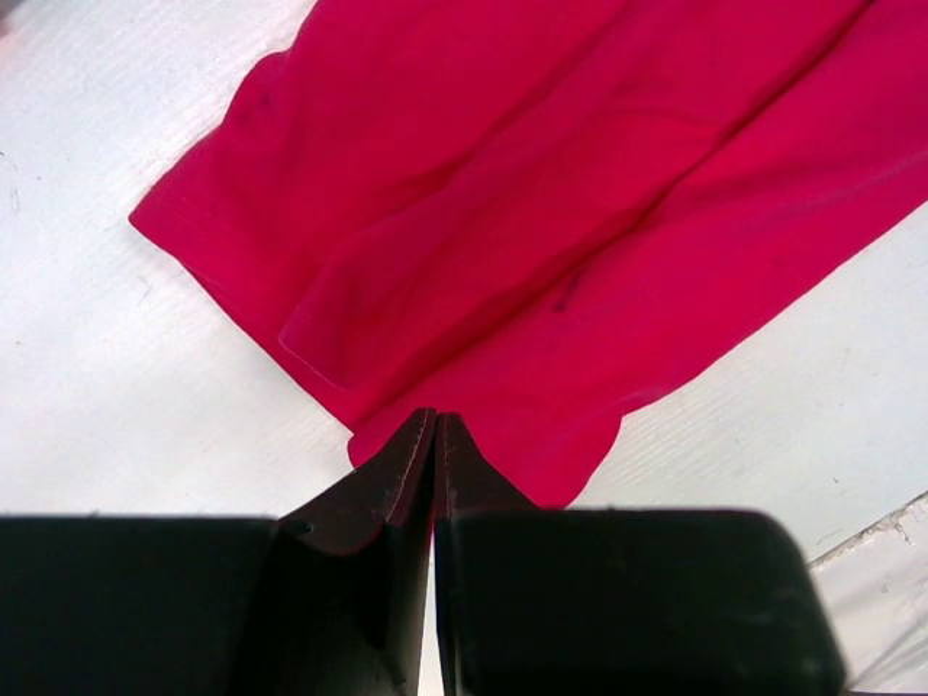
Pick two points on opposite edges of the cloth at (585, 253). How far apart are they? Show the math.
Real size ≈ 28.1 cm
Edge pixels: (170, 253), (854, 253)
Apparent size = 854 - 170 = 684 px
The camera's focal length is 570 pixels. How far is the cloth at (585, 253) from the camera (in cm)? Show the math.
Distance from the camera = focal length · real size / apparent size = 570 · 28.1 / 684 = 23.4 cm
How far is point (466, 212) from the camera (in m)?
0.216
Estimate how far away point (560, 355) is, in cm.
24.2
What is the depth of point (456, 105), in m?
0.209
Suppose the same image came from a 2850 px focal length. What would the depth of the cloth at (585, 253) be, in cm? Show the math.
Distance from the camera = focal length · real size / apparent size = 2850 · 28.1 / 684 = 117.1 cm
